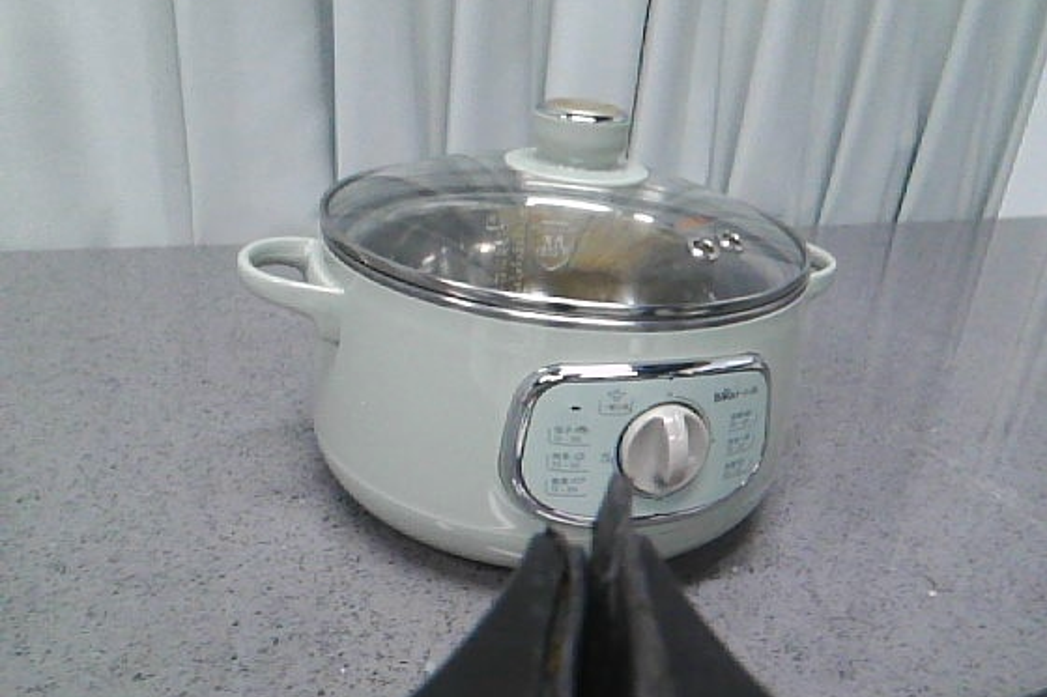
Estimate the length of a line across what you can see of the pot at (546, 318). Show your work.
Real size ≈ 25.7 cm
Opposite edges: (323, 454), (795, 236)
Apparent size = √((795 - 323)² + (454 - 236)²) = 520 px
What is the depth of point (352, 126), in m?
0.77
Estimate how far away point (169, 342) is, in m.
0.61
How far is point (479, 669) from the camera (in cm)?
8.4
